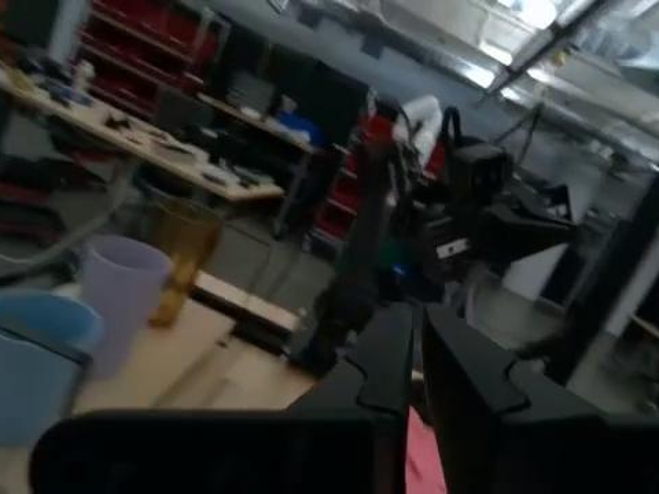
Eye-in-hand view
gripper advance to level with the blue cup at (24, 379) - 7 in
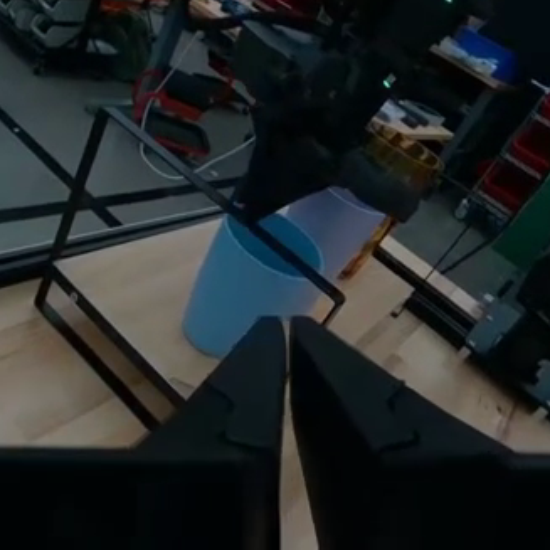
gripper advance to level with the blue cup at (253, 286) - 9 in
